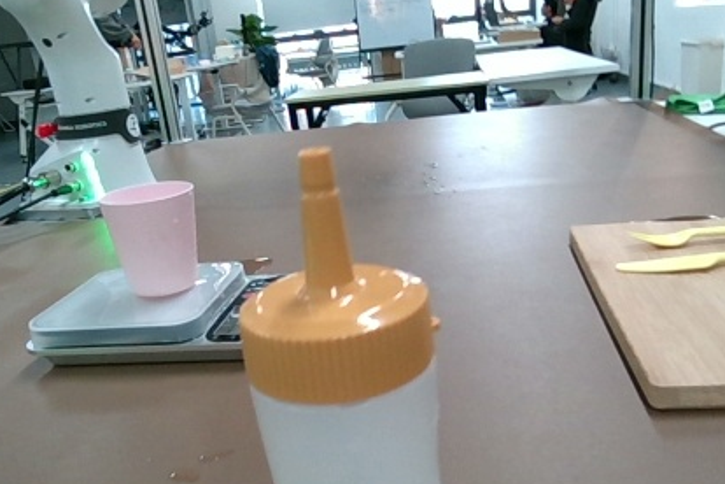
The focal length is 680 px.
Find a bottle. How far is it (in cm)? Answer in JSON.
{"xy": [352, 462], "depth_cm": 17.7}
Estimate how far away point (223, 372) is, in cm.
50.8
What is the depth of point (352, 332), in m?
0.166
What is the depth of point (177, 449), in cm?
41.6
